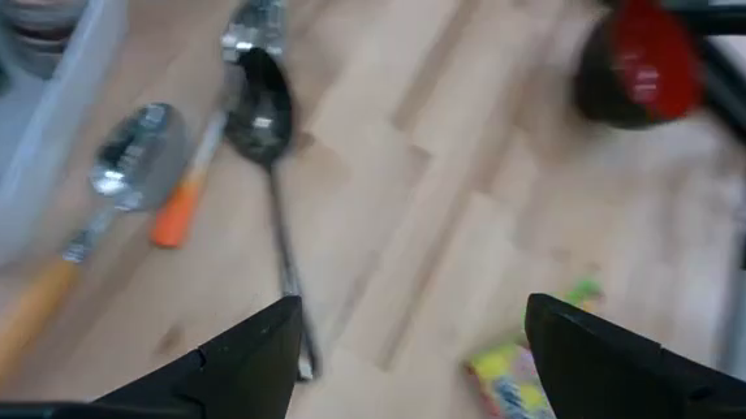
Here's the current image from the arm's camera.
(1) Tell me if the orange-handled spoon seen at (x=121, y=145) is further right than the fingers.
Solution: no
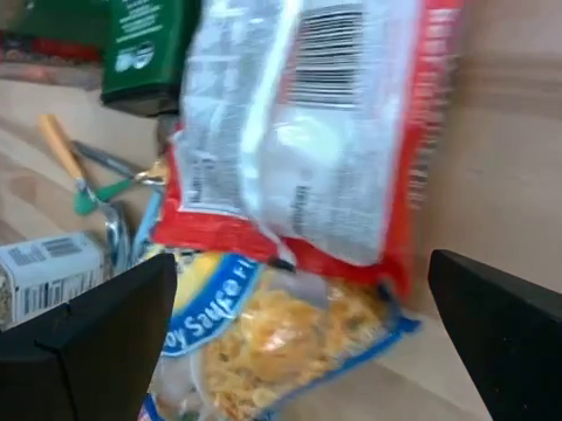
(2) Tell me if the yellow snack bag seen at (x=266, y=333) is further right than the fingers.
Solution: no
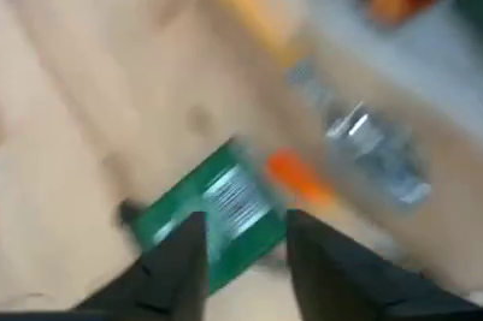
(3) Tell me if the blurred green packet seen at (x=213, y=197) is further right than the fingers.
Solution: no
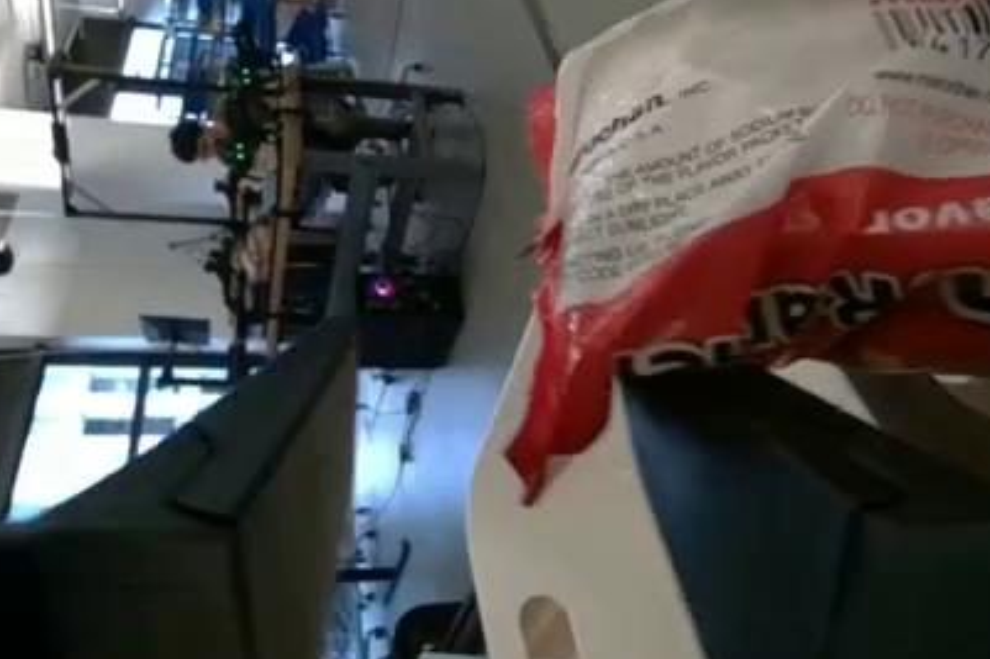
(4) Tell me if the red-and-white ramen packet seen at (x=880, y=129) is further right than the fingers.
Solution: yes
